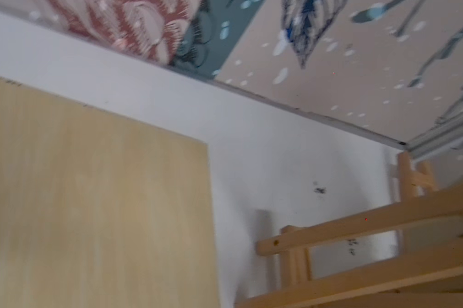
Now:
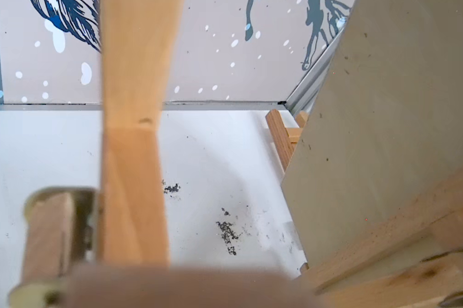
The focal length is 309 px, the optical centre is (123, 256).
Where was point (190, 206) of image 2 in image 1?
[330, 209]
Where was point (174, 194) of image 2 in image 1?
[321, 195]
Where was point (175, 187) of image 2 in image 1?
[323, 190]
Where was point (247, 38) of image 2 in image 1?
[410, 85]
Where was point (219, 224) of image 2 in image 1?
hidden
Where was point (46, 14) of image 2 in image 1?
[286, 26]
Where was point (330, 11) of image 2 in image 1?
out of view
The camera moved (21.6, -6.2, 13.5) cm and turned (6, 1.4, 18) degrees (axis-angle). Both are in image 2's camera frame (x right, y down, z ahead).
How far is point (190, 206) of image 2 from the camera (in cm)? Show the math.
Same point in image 1: (330, 209)
Lens distortion: small
With the camera's turn undone = (330, 209) rotated by (-6, -1.4, -18) degrees = (297, 184)
Shift in x = 297 - 190 = 107 px
Pixels from centre = 297 - 123 = 174 px
Depth = (focal length * move right - pixels from centre * move ahead) / shift = (309 * 21.6 - 174 * 13.5) / 107 = (6674.4 - 2349) / 107 = 4325.4 / 107 = 40.4 cm
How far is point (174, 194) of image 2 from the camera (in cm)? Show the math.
Same point in image 1: (321, 195)
Lens distortion: small
With the camera's turn undone = (321, 195) rotated by (-6, -1.4, -18) degrees = (284, 174)
Shift in x = 284 - 174 = 110 px
Pixels from centre = 284 - 123 = 161 px
Depth = (focal length * move right - pixels from centre * move ahead) / shift = (309 * 21.6 - 161 * 13.5) / 110 = (6674.4 - 2173.5) / 110 = 4500.9 / 110 = 40.9 cm
